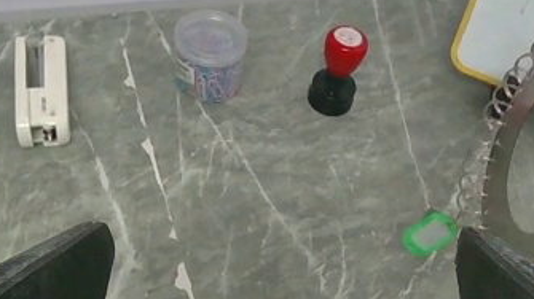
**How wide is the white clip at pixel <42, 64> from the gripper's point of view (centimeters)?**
~3.8cm

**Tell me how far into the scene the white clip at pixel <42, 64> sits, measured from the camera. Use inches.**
~19.4in

